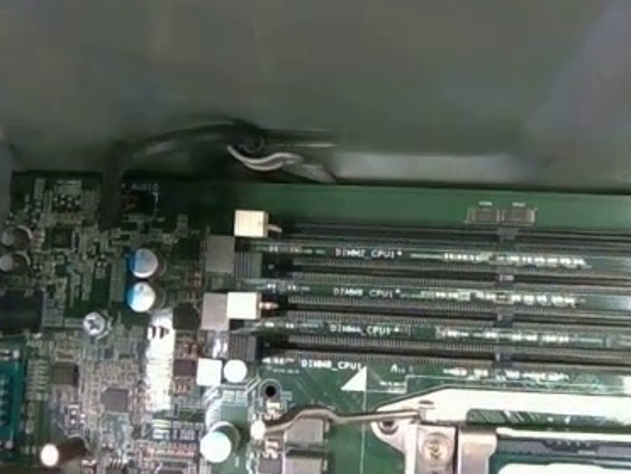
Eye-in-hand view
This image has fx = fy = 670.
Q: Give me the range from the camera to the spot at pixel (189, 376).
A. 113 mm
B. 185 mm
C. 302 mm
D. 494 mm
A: B
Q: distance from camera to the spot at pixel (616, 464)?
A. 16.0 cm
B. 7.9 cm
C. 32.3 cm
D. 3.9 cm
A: A
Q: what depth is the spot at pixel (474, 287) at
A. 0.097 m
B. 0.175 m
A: B
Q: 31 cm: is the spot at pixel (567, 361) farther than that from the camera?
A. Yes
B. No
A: B
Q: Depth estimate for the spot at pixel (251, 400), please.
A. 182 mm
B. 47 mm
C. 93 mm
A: A
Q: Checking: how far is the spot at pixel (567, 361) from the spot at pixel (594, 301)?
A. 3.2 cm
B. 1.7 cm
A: B
